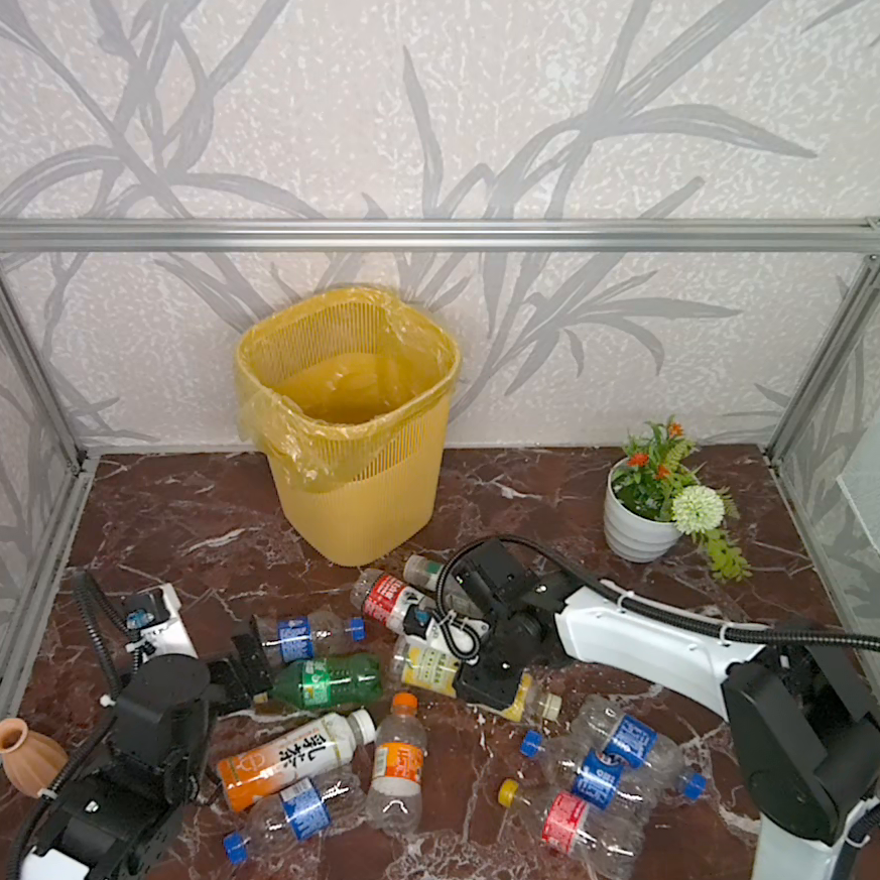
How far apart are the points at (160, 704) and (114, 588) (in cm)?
55.9
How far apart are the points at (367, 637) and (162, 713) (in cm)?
45.5
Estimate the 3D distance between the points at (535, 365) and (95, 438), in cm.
73.7
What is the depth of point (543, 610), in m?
0.667
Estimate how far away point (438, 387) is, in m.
0.892
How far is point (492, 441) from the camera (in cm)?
126.1
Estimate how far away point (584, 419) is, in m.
1.238
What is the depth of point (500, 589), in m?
0.747
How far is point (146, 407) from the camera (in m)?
1.208
